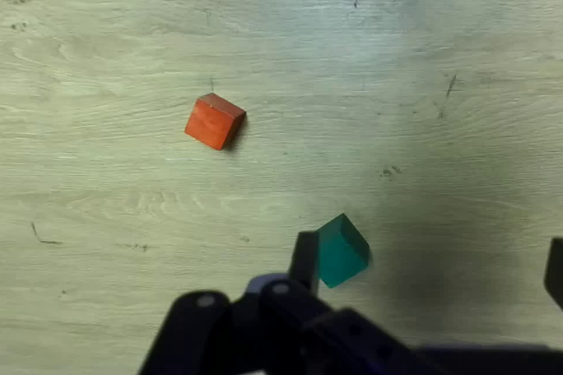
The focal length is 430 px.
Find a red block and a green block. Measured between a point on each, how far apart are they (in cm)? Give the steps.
Red block: pixel (216, 118), depth ≈ 40.8 cm
Green block: pixel (343, 245), depth ≈ 43.0 cm
Difference across the image ≈ 17.3 cm
Depth difference = 43.0 − 40.8 = 2.2 cm
Straight-line distance = √(difference across the image² + depth difference²) = √(17.3² + 2.2²) = 17.4 cm
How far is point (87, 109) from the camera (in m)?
0.443
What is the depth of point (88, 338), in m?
0.564
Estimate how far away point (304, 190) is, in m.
0.467
